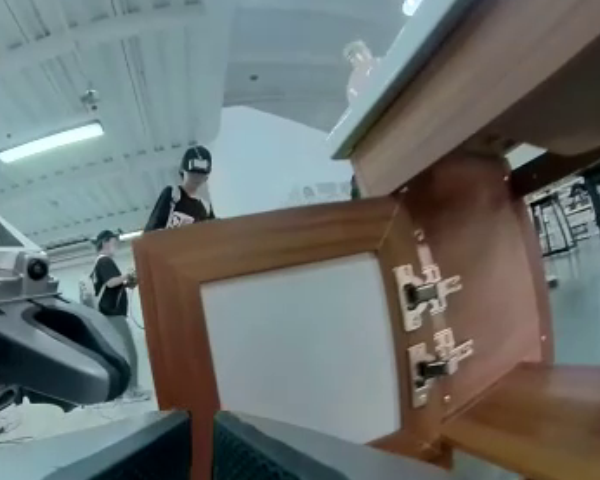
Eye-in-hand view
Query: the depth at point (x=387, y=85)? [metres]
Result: 0.245 metres or so.
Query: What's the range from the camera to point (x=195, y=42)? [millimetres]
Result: Roughly 1947 millimetres.
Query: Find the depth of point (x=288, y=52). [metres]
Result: It's roughly 5.706 metres from the lens.
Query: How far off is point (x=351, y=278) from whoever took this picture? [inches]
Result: Its depth is about 10.4 inches.
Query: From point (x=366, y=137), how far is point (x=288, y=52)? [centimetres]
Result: ~682.0 centimetres
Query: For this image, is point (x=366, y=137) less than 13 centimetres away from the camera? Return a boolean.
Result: false
